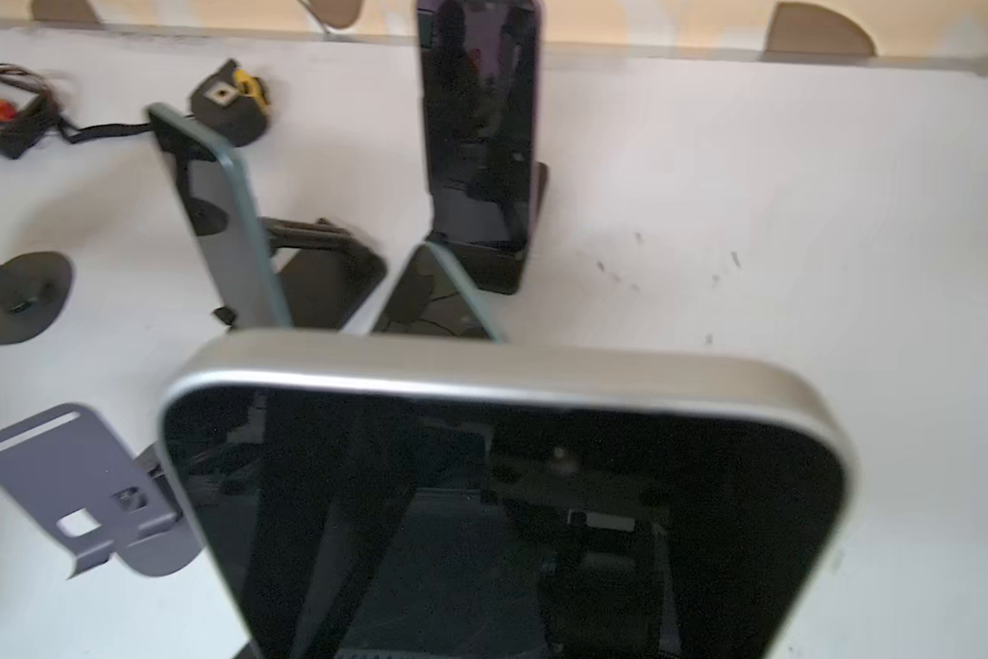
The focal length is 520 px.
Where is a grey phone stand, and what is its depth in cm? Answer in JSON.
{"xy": [82, 485], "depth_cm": 27.4}
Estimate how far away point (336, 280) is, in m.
0.398
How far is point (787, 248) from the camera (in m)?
0.381
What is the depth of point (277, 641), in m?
0.074
